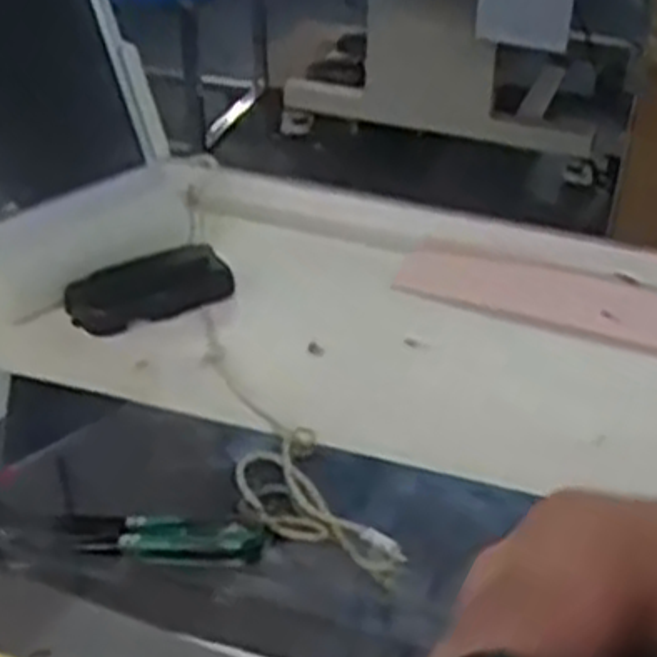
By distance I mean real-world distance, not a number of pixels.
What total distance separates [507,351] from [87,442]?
0.893ft

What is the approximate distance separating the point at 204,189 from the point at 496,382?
0.948 feet

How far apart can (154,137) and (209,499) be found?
0.972 ft

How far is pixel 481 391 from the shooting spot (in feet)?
2.268

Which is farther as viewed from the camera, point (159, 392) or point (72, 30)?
point (72, 30)

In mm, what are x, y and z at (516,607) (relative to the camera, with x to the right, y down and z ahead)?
(31, 47, 180)

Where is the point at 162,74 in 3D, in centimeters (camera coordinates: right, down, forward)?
(-39.1, -60.2, 274.9)

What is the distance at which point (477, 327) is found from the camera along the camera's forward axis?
2.421 feet

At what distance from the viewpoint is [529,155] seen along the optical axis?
2.815 m

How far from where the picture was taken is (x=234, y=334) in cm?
73.0

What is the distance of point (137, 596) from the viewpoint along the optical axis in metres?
0.515

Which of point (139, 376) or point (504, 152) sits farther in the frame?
point (504, 152)

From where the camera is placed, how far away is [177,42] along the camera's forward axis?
2.616m

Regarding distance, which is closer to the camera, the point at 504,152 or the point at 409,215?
the point at 409,215

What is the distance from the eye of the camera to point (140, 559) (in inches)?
21.30

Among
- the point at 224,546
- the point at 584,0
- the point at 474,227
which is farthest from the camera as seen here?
the point at 584,0

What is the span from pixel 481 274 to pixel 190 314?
21.1 centimetres

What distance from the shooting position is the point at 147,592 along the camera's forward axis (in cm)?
51.9

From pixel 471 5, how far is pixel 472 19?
0.047 meters

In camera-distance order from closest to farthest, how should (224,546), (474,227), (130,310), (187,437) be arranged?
(224,546)
(187,437)
(130,310)
(474,227)

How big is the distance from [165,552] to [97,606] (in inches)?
1.86

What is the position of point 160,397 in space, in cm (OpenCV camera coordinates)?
(-9.8, 4.1, 66.0)

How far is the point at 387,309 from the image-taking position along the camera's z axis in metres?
0.764
